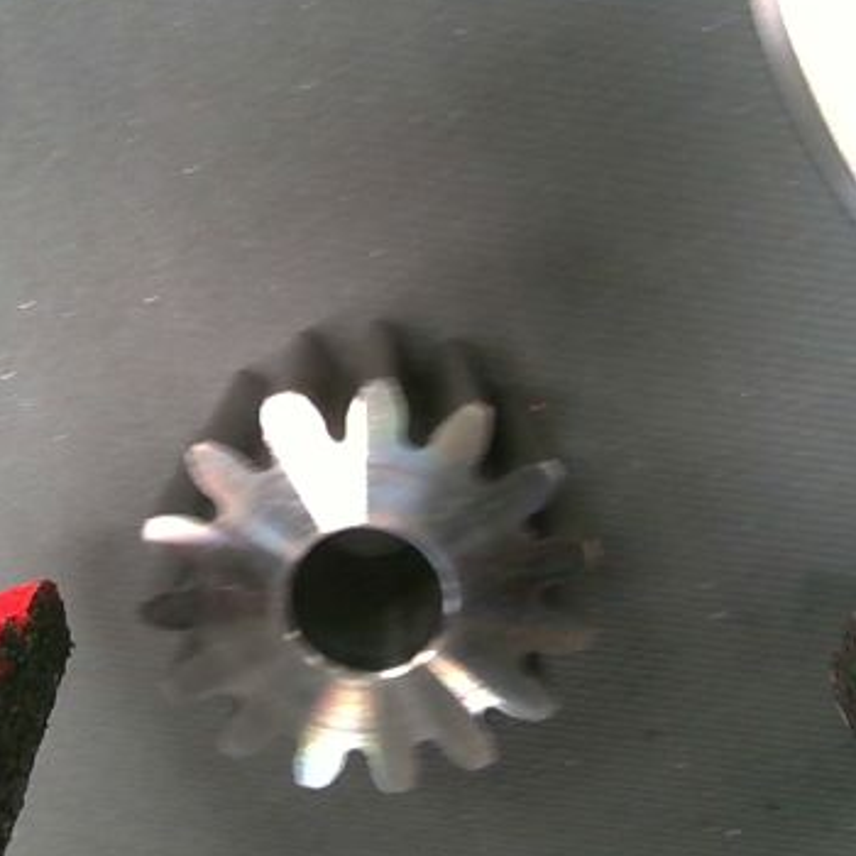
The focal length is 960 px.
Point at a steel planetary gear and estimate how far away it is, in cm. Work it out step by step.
Pixel: (412, 627)
Edge pixels: (196, 613), (583, 554)
Size in pixels = √((583 − 196)² + (613 − 554)²) = 391 px
Actual size ≈ 3.8 cm
Distance = focal length × actual size / size in pixels = 960 × 3.8 / 391 = 9.3 cm
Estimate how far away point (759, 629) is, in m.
0.112
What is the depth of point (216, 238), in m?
0.099
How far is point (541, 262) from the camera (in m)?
0.099
